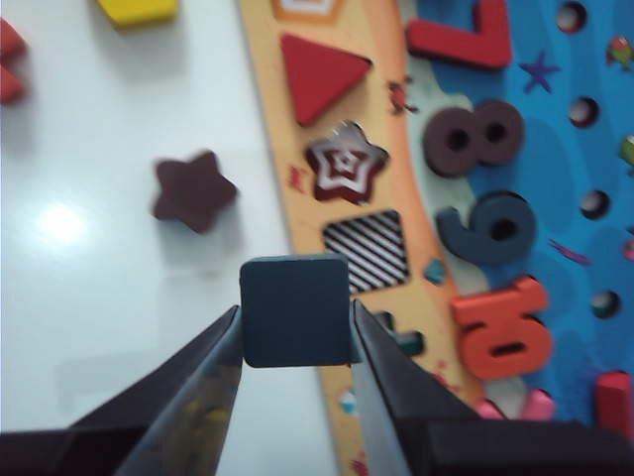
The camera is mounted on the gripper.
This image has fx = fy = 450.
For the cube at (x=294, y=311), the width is 3 cm.
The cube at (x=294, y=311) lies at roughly 13 cm from the camera.
